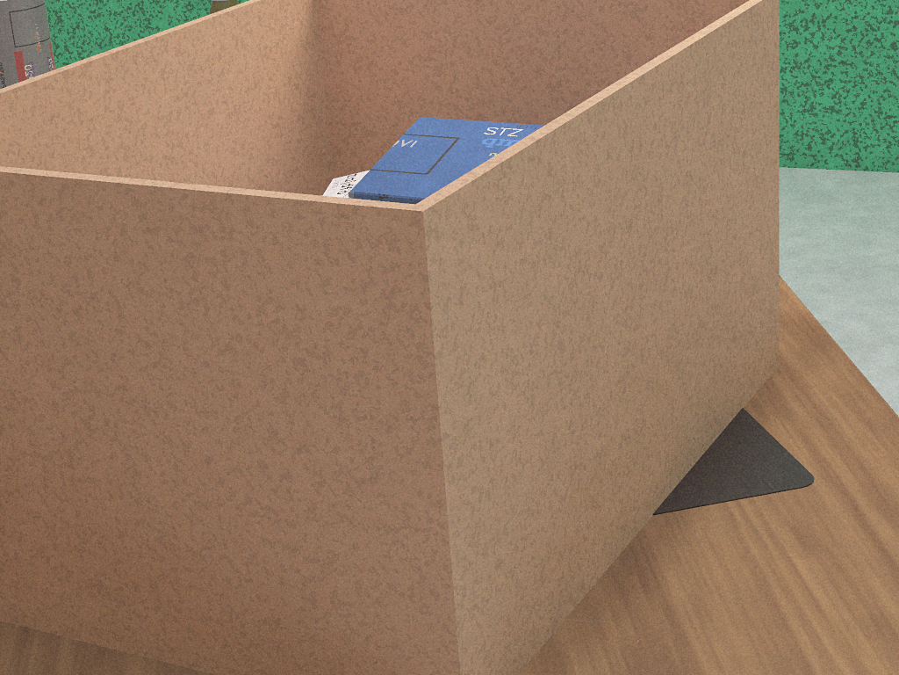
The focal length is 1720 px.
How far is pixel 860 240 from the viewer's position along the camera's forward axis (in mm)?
3461

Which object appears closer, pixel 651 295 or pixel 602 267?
pixel 602 267

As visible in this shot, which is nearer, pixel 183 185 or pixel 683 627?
pixel 183 185

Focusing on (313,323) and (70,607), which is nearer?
(313,323)

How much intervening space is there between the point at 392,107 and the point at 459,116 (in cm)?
4.7

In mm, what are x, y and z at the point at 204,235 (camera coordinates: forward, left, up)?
(656, 93, 39)

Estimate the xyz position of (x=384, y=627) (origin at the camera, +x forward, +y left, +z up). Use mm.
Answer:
(685, 26, -116)

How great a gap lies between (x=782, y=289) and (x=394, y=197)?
1.097 ft

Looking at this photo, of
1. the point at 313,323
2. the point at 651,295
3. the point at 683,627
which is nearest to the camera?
the point at 313,323

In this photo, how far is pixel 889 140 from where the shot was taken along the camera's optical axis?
3844 mm

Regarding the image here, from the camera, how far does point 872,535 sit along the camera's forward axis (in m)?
0.813

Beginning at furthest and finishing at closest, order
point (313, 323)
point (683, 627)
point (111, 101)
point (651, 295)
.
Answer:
point (111, 101), point (651, 295), point (683, 627), point (313, 323)

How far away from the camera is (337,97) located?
108.0 cm

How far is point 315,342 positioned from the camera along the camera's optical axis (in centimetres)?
64.9

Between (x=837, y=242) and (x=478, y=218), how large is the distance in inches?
115.15

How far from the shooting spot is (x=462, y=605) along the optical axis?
26.34 inches

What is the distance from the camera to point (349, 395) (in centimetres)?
65.0

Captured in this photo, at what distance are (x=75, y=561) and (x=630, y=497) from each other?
10.22 inches

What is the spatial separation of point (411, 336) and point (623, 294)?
181 mm

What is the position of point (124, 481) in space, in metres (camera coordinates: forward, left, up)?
(0.725, 0.137, -0.061)

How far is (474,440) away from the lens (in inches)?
26.06

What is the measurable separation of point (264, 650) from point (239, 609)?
0.067 feet

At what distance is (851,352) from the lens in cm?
293.3
